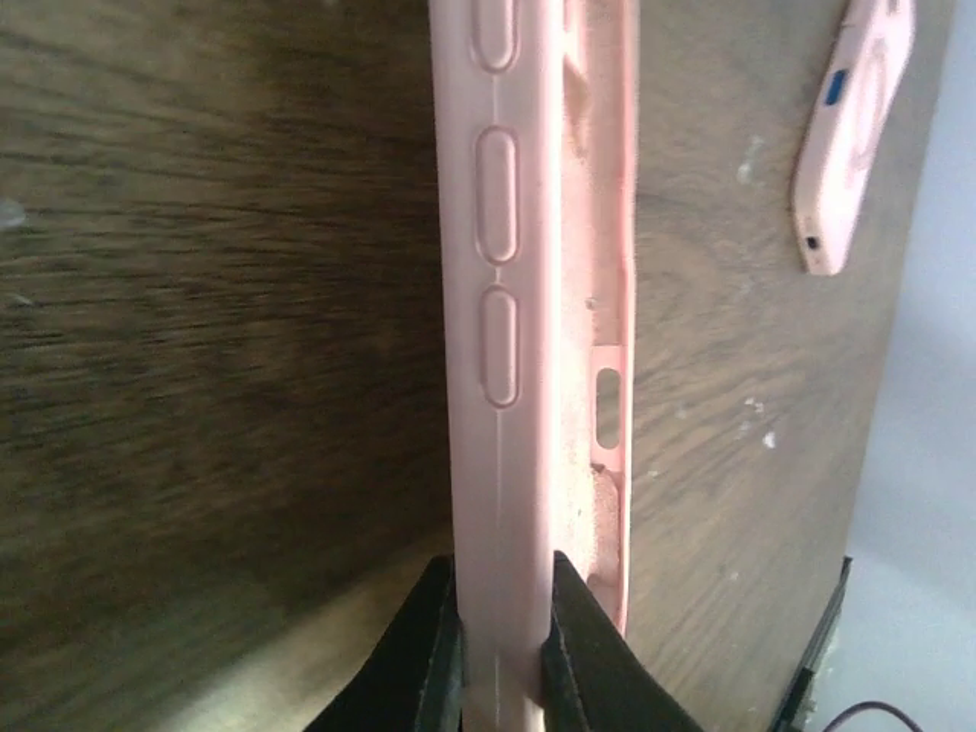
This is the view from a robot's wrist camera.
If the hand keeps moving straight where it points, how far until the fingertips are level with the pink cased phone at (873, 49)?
0.226 meters
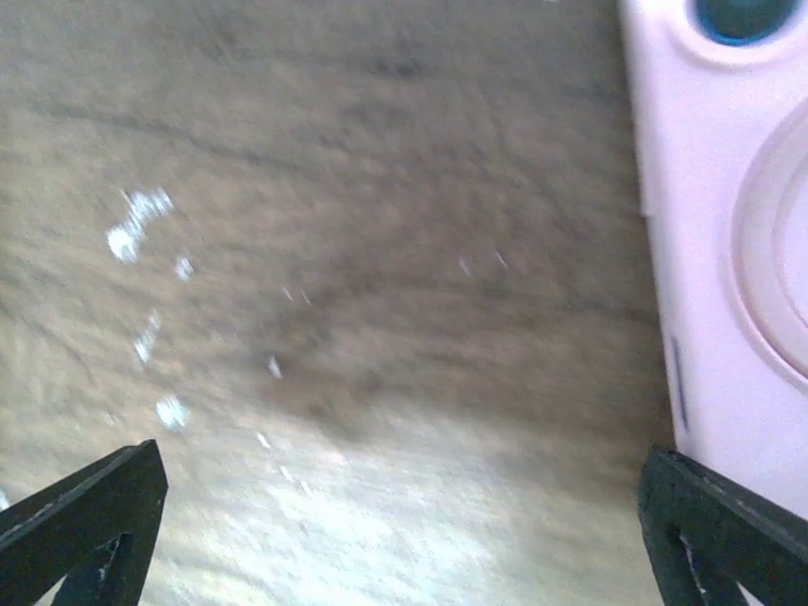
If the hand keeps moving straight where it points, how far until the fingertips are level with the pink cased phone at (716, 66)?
0.019 meters
